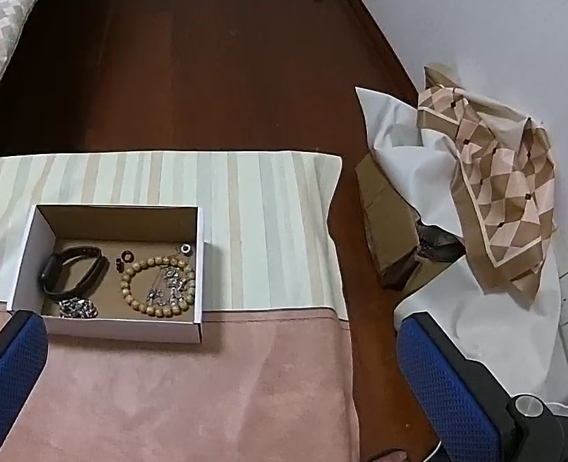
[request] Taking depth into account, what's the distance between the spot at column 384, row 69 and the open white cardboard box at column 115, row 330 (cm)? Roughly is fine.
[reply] 134 cm
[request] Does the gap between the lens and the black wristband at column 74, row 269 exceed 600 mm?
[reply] nope
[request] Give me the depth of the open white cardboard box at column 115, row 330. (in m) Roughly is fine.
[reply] 0.36 m
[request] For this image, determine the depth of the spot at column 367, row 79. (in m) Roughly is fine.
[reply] 1.36 m
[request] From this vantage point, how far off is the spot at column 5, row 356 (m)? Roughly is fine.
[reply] 0.08 m
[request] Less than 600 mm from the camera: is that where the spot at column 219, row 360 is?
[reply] yep
